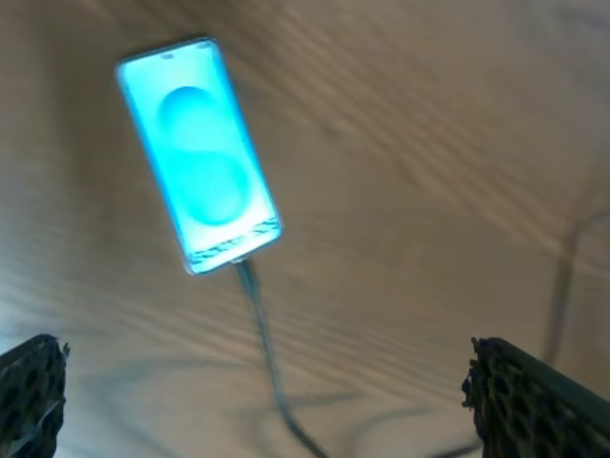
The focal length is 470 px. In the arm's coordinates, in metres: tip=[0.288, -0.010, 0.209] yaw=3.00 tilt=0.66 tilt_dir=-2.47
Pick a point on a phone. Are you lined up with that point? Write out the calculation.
Phone: at (180, 97)
Spot straight below the gripper: (97, 255)
Gap right in the picture: about 0.047 m
Gap up in the picture: about 0.101 m
Picture right, in the arm's axes = (cos(yaw), sin(yaw)) = (cos(3.00), sin(3.00)) = (-0.990, 0.141)
Picture up, in the arm's axes = (-sin(yaw), cos(yaw)) = (-0.141, -0.990)
Move = gap right * picture right + gap up * picture up = 0.047 * (-0.990, 0.141) + 0.101 * (-0.141, -0.990) = (-0.061, -0.093) m
Target = tip + move = (0.288, -0.010) + (-0.061, -0.093) = (0.227, -0.103) m
Length of the move = sqrt((-0.061)^2 + (-0.093)^2) = 0.111 m
Lined up (within 0.02 m)? 0.111 >= 0.02, so no
